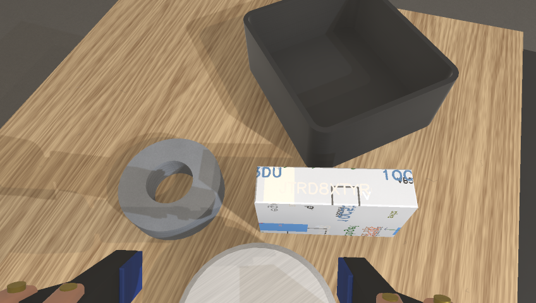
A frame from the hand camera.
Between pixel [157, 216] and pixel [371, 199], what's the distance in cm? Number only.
13.2
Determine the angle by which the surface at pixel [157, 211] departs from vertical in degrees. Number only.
90
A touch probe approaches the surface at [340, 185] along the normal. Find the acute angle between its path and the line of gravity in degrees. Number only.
0
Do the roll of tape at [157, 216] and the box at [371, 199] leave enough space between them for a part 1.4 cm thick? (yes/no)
Yes
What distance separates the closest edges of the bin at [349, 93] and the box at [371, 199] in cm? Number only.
2.5
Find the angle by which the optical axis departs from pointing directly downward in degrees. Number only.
31
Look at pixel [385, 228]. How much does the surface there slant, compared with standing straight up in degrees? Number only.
0
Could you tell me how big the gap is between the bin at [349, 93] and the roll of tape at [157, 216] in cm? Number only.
5.9
